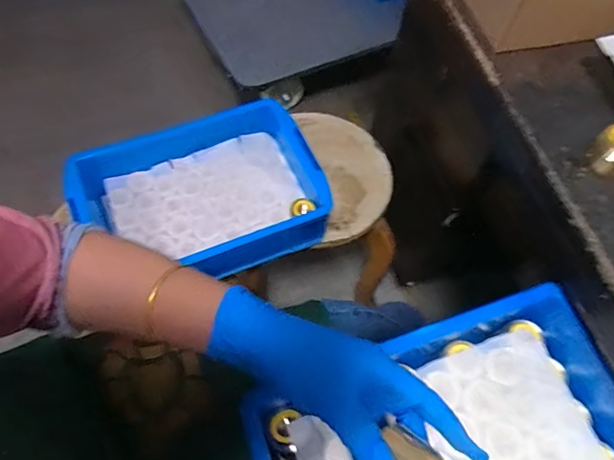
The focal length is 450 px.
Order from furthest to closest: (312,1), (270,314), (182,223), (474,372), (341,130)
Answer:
1. (312,1)
2. (341,130)
3. (182,223)
4. (474,372)
5. (270,314)

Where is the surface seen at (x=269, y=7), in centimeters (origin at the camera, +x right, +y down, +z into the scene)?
(-11.9, -69.7, 142.3)

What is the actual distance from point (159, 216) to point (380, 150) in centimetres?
41.8

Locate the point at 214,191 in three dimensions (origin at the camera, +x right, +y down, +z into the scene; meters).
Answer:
(-0.149, -0.063, 0.734)

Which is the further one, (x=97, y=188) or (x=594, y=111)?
(x=97, y=188)

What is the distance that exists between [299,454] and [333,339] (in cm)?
17.8

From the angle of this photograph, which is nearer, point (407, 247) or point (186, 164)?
point (186, 164)

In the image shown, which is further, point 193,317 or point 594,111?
point 594,111

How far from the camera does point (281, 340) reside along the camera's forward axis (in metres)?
0.307

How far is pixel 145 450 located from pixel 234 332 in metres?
0.234

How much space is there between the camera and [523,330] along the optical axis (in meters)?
0.485

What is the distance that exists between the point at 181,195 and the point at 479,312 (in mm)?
488

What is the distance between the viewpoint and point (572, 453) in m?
0.435

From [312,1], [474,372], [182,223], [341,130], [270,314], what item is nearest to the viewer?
[270,314]

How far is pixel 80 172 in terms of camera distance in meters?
0.694

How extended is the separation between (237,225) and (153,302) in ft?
1.254

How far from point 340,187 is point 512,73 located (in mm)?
369

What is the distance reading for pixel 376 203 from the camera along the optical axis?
79.7 centimetres

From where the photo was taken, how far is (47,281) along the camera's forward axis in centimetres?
33.5

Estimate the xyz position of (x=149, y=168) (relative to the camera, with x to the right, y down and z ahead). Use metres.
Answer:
(-0.258, -0.102, 0.748)

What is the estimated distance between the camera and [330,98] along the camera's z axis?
1.412 m

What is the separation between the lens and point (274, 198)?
743mm

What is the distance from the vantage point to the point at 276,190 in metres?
0.752
